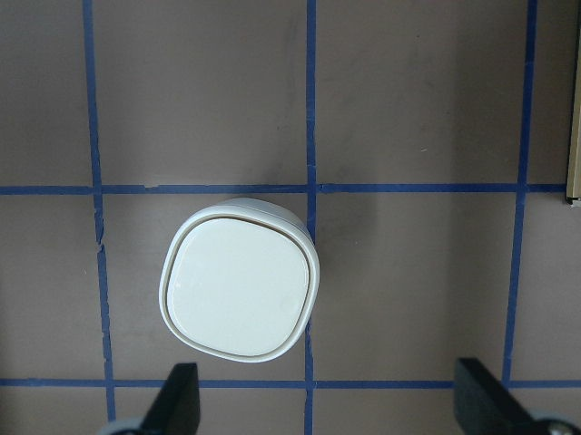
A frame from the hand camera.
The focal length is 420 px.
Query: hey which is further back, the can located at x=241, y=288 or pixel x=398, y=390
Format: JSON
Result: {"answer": "pixel x=398, y=390"}
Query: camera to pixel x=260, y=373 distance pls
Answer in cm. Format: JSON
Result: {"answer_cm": 50.9}
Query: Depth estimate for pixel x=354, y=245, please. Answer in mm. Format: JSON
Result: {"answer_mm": 485}
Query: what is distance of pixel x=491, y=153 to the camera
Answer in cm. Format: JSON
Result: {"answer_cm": 46.7}
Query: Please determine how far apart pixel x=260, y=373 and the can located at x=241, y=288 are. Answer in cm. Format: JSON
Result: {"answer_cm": 20.5}
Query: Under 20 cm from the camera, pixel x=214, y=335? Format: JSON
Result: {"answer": false}
